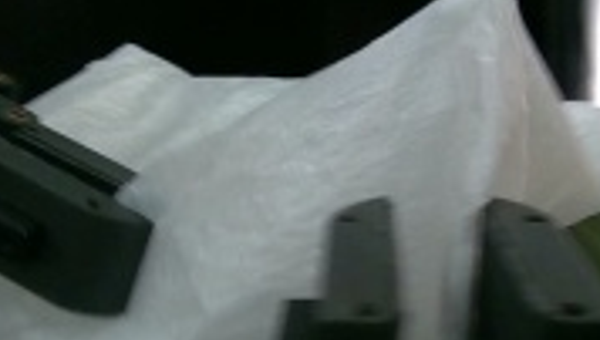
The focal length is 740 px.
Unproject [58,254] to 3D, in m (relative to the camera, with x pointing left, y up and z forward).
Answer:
(0.047, -0.017, 0.149)

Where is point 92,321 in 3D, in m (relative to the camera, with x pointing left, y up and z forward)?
(0.042, -0.031, 0.153)

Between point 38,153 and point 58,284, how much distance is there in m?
0.031

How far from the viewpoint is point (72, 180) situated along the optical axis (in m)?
0.154

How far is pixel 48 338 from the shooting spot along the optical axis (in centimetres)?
15.6

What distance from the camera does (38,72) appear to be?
1.271m

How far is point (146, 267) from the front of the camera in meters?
0.148

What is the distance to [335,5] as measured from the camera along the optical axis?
1.620m

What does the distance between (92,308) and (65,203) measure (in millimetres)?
22

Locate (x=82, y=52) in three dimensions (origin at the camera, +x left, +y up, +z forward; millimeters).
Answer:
(367, 200, 1311)

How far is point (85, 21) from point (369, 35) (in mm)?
650

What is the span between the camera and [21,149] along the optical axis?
0.511ft

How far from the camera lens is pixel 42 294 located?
0.499 ft

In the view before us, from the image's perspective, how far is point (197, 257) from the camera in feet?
0.440

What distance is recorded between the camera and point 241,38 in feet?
4.966
